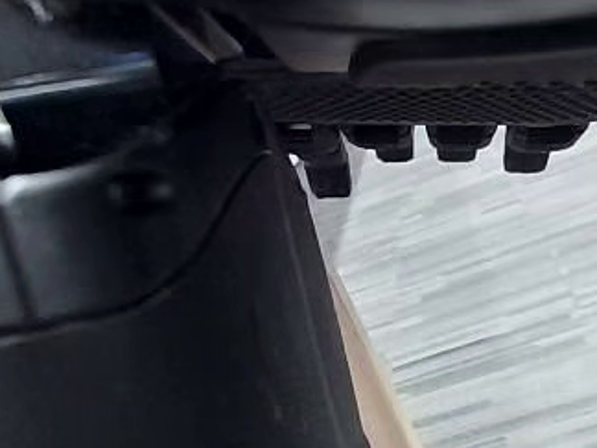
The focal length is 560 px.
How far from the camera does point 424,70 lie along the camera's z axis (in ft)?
0.193

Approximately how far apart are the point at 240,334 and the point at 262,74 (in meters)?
0.030

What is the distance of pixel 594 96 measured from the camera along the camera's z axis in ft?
0.231

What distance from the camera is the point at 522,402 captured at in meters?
1.064

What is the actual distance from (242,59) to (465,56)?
0.024 meters

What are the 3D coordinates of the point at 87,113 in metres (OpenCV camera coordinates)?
(-0.018, -0.010, 0.053)

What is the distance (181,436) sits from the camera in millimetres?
51

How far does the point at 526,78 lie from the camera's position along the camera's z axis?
0.193ft

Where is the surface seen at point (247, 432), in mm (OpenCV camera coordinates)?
(-5, 21, 55)

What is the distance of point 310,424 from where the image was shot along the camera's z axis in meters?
0.064

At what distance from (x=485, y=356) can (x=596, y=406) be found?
306 mm

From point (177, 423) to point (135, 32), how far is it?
0.036 metres

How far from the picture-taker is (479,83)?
6.7 centimetres

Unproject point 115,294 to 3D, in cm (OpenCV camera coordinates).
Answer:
(-1.5, 0.6, 4.8)

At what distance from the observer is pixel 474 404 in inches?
44.27

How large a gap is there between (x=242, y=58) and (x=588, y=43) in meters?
0.035

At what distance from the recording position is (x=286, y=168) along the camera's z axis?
7.1cm

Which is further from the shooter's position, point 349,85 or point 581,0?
point 349,85
